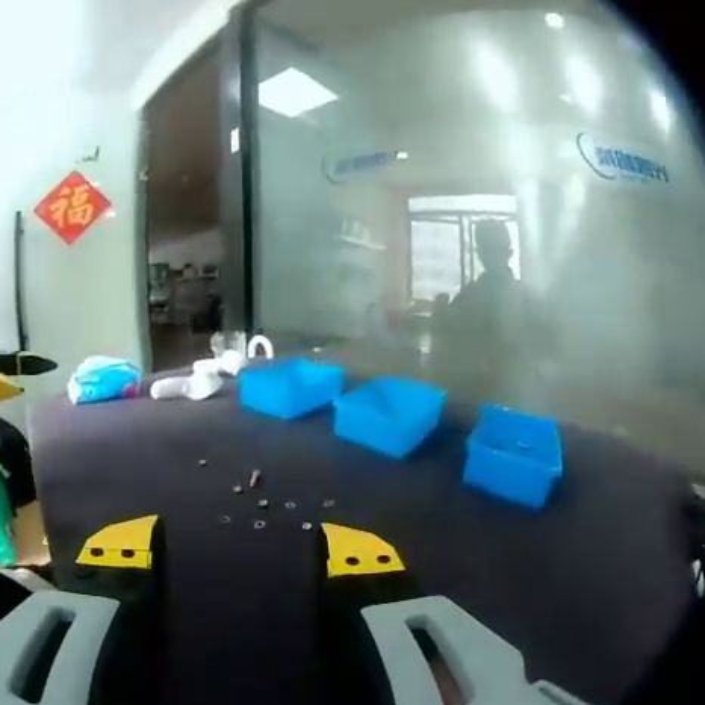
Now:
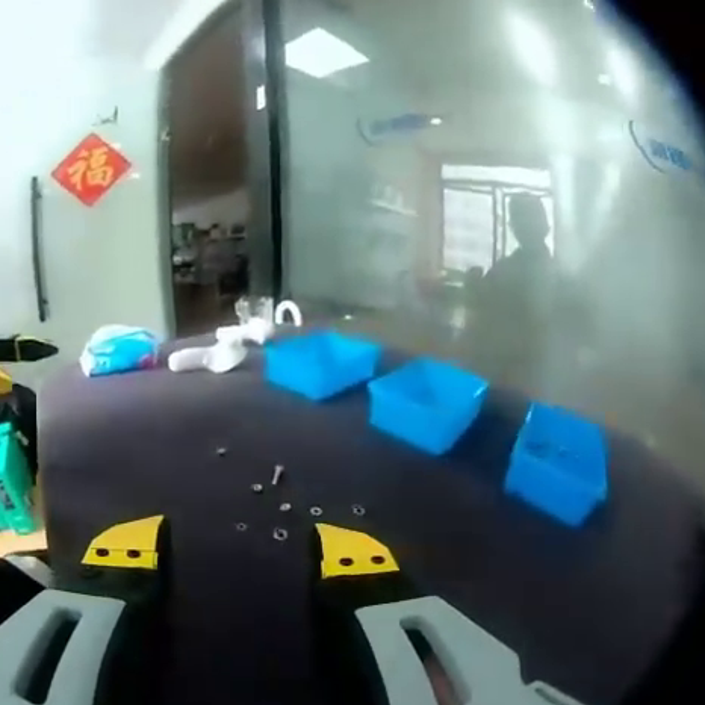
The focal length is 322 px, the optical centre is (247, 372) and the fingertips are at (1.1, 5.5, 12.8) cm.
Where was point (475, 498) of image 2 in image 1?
[438, 491]
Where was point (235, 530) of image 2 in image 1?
[219, 522]
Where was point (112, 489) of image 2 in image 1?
[105, 502]
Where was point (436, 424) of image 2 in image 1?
[396, 431]
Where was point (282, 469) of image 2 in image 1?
[259, 473]
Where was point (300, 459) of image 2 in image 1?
[274, 467]
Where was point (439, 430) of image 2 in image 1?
[399, 436]
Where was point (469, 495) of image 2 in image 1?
[432, 489]
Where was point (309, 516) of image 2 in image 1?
[284, 510]
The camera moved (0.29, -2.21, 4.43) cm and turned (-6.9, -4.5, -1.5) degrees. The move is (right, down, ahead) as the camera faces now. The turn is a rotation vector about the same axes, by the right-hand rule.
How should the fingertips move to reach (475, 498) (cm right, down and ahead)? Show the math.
Match in image 1: (438, 491)
Lens distortion: too large to triangulate
Estimated depth ~ 23.3 cm
Right of the camera ~ 21.8 cm
Down from the camera ~ 12.0 cm
From the fingertips = (right, down, depth) - fingertips = (21.8, 12.0, 23.3) - (1.1, 5.5, 12.8) = (20.7, 6.5, 10.5) cm
Between the fingers? no
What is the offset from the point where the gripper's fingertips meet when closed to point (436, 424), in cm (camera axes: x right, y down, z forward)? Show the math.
Match in image 1: (396, 431)
Lens distortion: significant, but it mostly cancels in the depth
Corrected for the turn = (396, 431) rotated by (6.9, 4.5, 1.5) degrees = (424, 397)
Disparity in y = 397 - 424 = -27 px
Pixels from centre = 397 - 372 = 25 px
Depth = (focal length * move down - pixels from centre * move ahead) / disparity = (322 * (-2.21) - 25 * 4.43) / (-27) = (-711.62 - 110.75) / (-27) = -822.37 / (-27) = 30.5 cm
Right of the camera ~ 20.6 cm
Down from the camera ~ 5.6 cm
From the fingertips = (right, down, depth) - fingertips = (20.6, 5.6, 30.5) - (1.1, 5.5, 12.8) = (19.5, 0.1, 17.7) cm
Between the fingers? no
